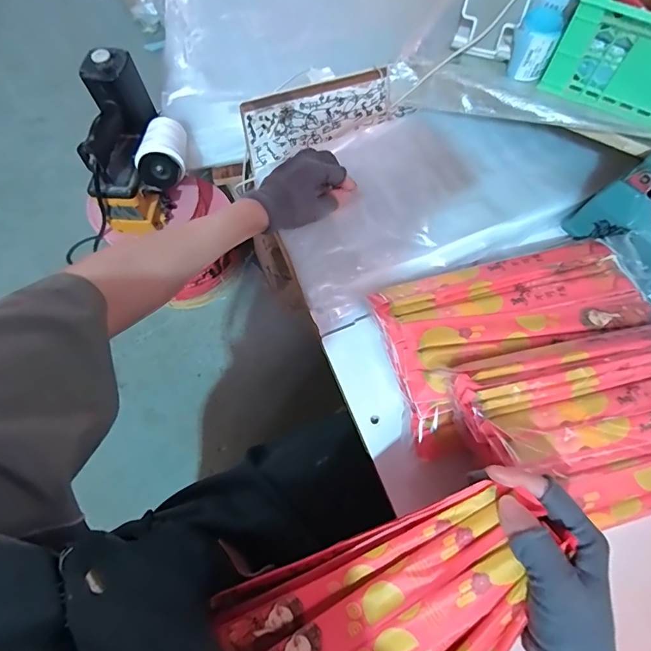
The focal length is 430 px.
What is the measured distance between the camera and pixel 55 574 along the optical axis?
0.20 m

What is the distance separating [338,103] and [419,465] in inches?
16.58

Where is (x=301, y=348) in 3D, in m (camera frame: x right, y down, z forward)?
(-0.052, 0.050, 0.954)

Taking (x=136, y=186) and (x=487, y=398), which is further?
(x=136, y=186)

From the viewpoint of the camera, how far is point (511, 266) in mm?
456

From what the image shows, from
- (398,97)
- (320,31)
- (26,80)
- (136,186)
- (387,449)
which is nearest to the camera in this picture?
(387,449)

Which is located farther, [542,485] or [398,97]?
[398,97]

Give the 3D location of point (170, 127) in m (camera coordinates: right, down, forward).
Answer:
(-0.252, -0.324, 0.688)

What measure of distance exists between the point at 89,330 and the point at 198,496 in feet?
0.84

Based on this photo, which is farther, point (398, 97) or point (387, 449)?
point (398, 97)

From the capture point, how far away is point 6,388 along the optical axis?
0.24 meters

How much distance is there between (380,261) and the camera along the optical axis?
0.48 meters

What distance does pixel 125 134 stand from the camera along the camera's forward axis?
2.414 ft

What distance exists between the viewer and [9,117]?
48.54 inches

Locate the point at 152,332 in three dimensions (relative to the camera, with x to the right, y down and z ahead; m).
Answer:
(-0.395, 0.014, 0.986)

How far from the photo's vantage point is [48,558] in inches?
7.90

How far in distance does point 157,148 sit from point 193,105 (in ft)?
0.51

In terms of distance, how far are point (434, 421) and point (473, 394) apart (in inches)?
1.94

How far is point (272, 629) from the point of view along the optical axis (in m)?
0.33

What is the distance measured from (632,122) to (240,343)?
794 mm

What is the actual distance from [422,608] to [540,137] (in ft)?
1.86

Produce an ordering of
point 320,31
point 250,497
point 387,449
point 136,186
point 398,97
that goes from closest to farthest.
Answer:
point 387,449
point 250,497
point 398,97
point 136,186
point 320,31

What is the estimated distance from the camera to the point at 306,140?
53.9cm
